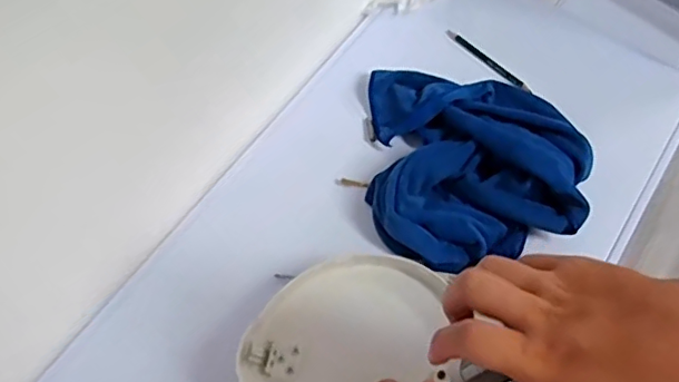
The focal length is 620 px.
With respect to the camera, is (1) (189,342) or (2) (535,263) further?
(1) (189,342)

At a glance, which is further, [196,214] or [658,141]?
[196,214]

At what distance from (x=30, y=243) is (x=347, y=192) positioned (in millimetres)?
310

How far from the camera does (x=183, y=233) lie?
0.720 metres

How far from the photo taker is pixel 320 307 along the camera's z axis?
58.5 centimetres

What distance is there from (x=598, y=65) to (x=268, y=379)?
0.507 meters

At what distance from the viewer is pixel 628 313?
30.7 centimetres

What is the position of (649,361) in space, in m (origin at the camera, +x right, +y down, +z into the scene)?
(0.157, 0.087, 0.296)

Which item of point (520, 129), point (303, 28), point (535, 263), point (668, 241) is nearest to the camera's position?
point (535, 263)

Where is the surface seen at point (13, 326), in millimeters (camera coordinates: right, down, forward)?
(-300, 128, 663)

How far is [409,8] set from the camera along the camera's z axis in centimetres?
77.9

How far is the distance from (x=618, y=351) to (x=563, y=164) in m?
0.336

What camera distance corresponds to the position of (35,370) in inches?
26.40

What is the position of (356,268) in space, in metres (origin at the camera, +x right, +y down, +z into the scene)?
(0.019, 0.073, 0.597)

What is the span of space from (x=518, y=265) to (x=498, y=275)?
0.052 feet

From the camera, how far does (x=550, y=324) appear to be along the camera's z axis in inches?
12.55

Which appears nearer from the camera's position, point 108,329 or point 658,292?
point 658,292

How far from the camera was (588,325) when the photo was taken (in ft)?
1.020

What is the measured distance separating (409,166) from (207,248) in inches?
9.47

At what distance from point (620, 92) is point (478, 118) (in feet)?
0.648

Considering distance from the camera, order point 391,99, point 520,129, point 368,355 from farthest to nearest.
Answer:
point 391,99
point 520,129
point 368,355

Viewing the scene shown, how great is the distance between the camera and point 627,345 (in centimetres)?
30.1

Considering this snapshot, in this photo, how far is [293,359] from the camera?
56.6 centimetres
